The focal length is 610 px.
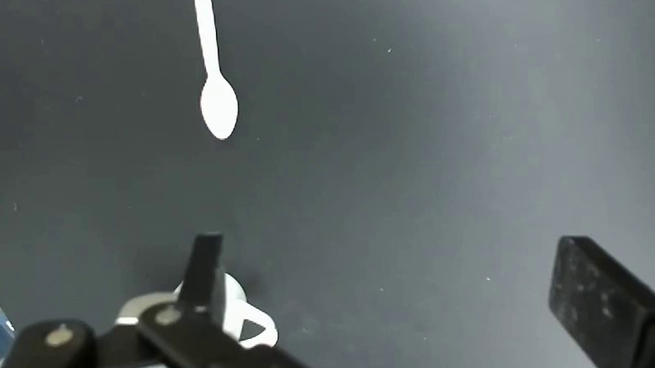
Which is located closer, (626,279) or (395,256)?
(626,279)

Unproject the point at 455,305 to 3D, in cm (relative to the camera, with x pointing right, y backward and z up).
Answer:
(11.9, -58.4, -11.4)

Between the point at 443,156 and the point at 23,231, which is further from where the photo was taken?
the point at 23,231

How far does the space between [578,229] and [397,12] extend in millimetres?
245

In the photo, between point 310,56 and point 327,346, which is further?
point 327,346

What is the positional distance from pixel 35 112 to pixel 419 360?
43.6 centimetres

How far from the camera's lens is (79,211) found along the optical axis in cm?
58.1

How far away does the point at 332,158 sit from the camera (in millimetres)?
543

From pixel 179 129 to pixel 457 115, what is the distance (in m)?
0.243

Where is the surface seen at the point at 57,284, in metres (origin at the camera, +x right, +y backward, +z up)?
(-0.279, -0.612, -0.104)

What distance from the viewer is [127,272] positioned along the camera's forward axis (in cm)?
60.0

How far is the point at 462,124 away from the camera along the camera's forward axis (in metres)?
0.525

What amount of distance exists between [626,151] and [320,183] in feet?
0.831

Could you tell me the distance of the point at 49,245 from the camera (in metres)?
0.597

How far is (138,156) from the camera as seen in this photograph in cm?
55.6

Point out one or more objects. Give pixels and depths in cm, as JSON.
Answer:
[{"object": "mug", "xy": [256, 324], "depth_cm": 55.7}]

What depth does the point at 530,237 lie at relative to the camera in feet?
1.822

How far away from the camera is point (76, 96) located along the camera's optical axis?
0.542 meters
